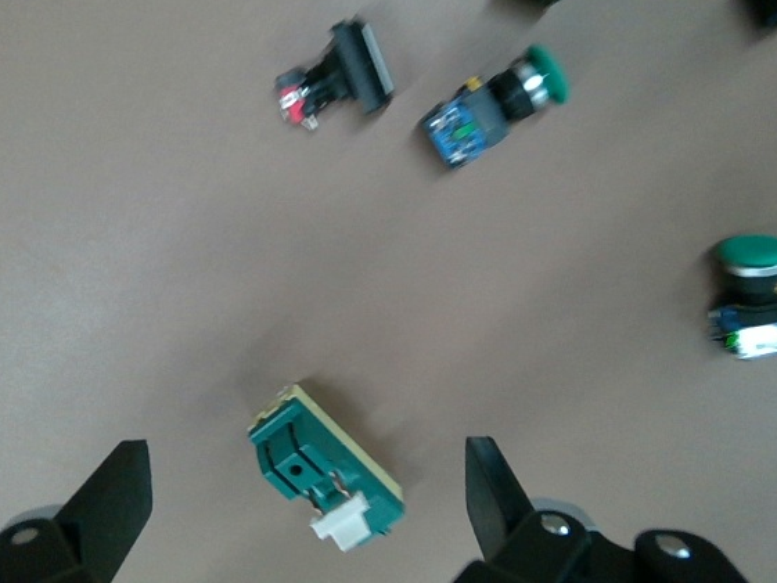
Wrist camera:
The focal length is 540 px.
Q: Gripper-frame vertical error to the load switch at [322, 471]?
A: 4.0 in down.
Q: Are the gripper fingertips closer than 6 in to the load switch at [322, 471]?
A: No.
